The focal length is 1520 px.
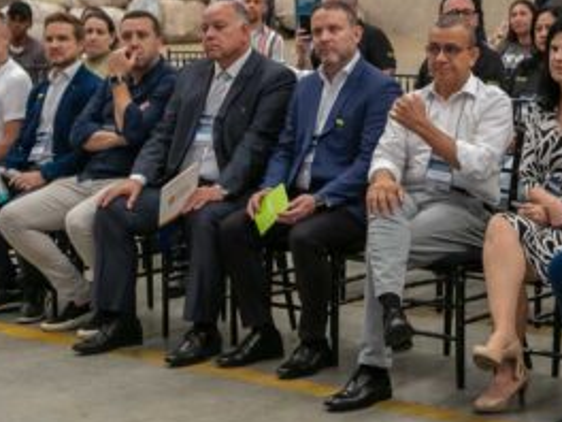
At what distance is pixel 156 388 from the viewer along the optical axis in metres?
5.86

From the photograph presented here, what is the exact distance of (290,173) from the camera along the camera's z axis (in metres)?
6.23

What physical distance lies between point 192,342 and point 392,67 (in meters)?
4.13

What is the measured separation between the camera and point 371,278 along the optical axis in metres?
5.43

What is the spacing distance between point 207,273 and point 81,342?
0.70m

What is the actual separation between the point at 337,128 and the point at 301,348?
882mm

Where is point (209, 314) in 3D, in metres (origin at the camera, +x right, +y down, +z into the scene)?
(-0.29, 0.42, 6.21)

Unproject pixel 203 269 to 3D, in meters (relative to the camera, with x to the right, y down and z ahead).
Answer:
(-0.31, 0.24, 6.17)

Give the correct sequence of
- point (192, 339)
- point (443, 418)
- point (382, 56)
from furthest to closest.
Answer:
point (382, 56) > point (192, 339) > point (443, 418)

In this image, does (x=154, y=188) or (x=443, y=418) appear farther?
(x=154, y=188)

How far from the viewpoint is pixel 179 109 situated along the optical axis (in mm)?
6644

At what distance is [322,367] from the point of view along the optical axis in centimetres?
600

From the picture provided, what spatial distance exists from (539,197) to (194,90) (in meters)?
1.93

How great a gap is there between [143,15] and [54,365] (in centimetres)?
164

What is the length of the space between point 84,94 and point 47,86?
245 mm

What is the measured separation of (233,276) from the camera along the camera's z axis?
20.1ft

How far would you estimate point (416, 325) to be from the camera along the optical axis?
6.80m

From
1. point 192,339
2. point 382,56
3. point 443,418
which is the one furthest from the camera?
point 382,56

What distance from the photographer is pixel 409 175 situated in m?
5.76

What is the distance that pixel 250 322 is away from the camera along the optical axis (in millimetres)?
6135

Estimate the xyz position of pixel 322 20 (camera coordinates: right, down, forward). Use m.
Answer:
(0.16, -0.75, 6.00)

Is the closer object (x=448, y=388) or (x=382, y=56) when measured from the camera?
(x=448, y=388)

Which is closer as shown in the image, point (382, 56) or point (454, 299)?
point (454, 299)
